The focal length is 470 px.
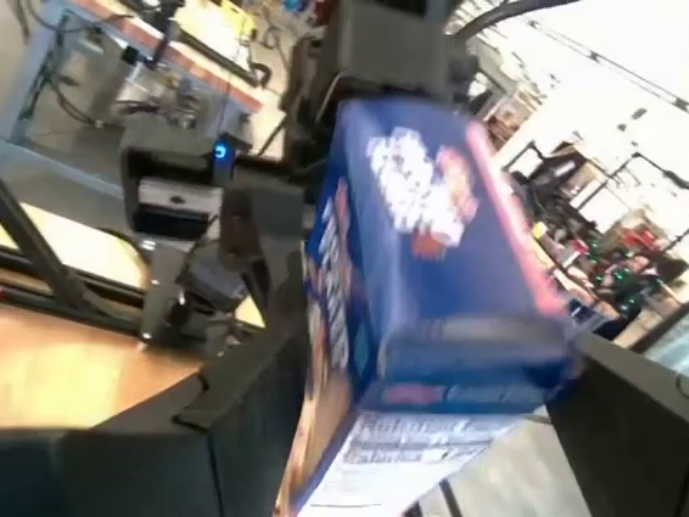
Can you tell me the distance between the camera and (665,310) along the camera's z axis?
3.557 metres

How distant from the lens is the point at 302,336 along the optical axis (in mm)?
99

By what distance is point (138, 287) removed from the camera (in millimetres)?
698

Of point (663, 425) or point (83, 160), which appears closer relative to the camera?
point (663, 425)

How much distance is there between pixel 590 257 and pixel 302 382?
13.454 ft

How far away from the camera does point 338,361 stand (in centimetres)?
9.8

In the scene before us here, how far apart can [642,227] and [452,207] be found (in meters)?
4.531

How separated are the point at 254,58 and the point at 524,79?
3.454 m

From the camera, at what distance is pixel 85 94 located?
2270mm

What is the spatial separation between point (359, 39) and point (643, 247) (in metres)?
4.285

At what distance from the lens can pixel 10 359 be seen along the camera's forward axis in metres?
0.538

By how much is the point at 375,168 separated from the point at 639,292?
13.970 feet

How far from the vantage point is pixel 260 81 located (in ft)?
6.187

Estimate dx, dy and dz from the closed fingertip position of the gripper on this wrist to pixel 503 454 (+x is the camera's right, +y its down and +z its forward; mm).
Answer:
(909, 1127, 2547)

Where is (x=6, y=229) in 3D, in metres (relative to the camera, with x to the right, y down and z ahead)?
(-0.361, -0.032, 0.529)

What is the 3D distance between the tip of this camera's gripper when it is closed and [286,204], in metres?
0.097

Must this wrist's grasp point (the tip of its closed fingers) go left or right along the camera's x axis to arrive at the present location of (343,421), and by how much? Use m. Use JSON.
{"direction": "left", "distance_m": 0.020}

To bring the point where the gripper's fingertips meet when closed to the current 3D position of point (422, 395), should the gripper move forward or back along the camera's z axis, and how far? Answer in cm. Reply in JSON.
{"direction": "back", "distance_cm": 2.7}

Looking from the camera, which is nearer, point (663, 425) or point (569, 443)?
point (663, 425)

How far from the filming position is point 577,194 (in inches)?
164.28

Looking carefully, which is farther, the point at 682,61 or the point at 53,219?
the point at 682,61

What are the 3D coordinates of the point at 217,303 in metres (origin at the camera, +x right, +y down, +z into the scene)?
(-0.162, 0.058, 0.618)

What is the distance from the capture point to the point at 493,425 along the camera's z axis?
0.091 m

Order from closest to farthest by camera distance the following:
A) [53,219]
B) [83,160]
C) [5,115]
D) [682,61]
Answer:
[53,219] < [5,115] < [83,160] < [682,61]

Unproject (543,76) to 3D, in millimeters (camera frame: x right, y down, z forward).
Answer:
(1970, -1799, 4443)

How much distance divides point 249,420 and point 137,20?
1.777m

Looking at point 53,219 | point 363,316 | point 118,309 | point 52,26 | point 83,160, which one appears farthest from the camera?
point 83,160
